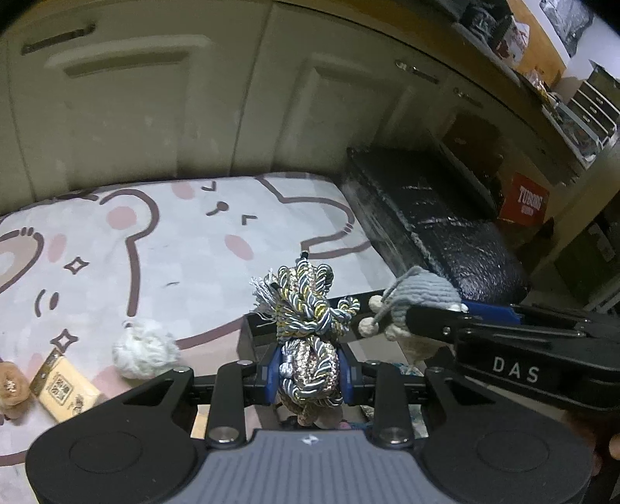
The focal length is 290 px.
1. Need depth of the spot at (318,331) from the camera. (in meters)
Approx. 0.130 m
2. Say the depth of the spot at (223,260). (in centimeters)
Approx. 33.6 cm
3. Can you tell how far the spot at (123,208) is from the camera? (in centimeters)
Approx. 31.9 cm
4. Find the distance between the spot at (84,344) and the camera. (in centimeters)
Approx. 21.2 cm
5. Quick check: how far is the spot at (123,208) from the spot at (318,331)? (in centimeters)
Approx. 33.8 cm
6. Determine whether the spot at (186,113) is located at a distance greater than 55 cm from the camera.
Nope
